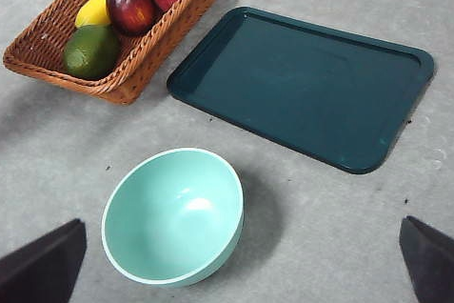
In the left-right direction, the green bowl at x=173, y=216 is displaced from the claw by 0.065 m to the left.
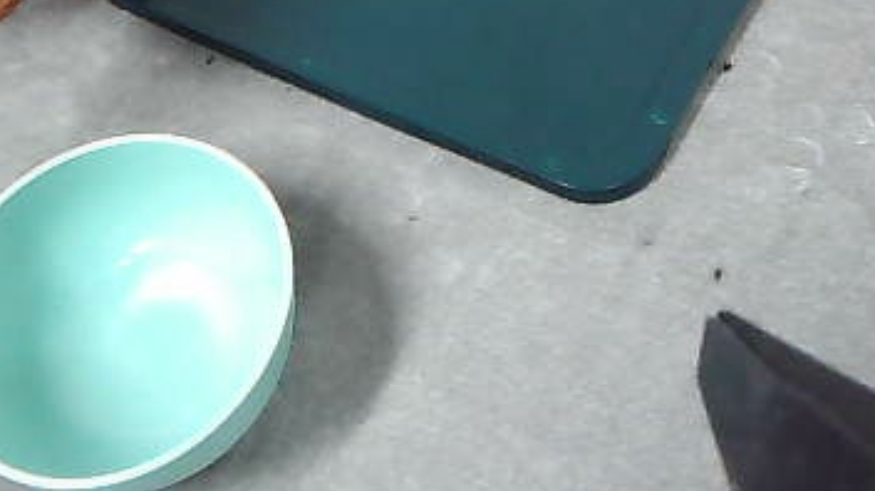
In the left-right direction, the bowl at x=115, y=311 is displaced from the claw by 0.063 m to the left.
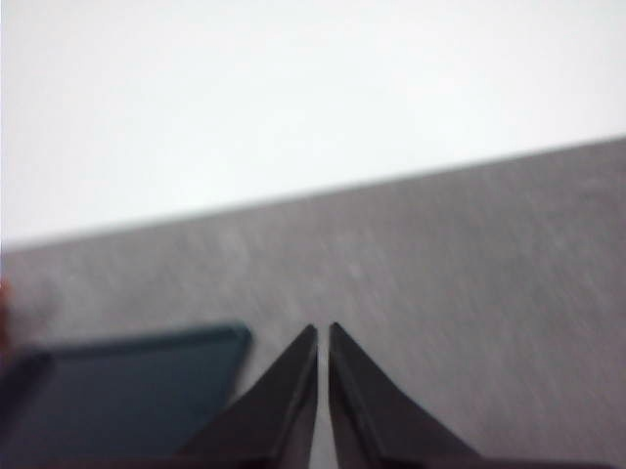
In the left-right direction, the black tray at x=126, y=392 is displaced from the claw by 0.167 m to the left.
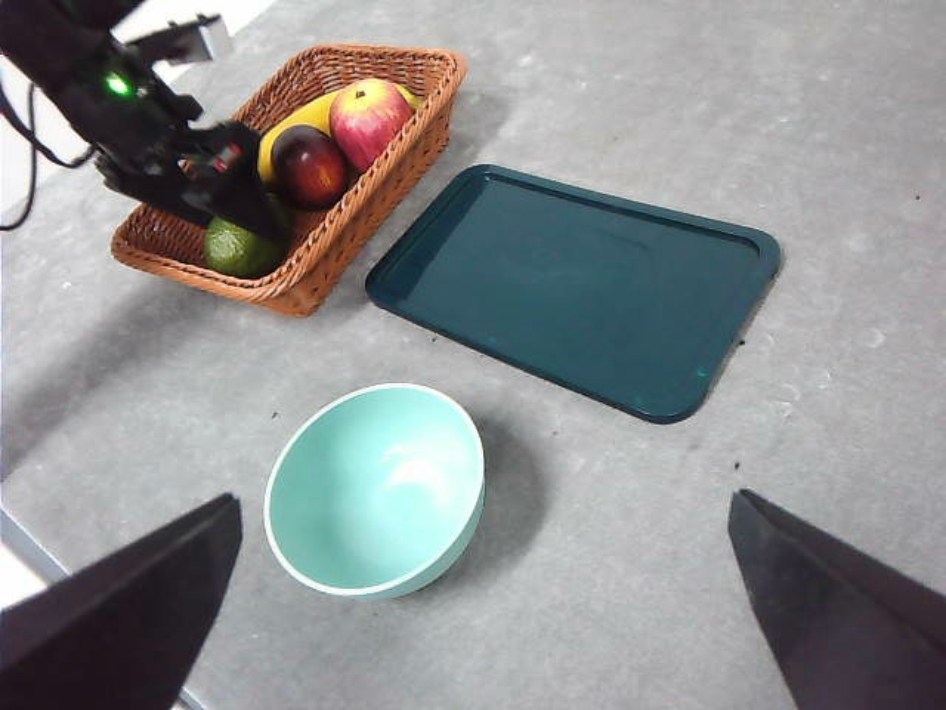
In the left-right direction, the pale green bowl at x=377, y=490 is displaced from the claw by 0.065 m to the left.
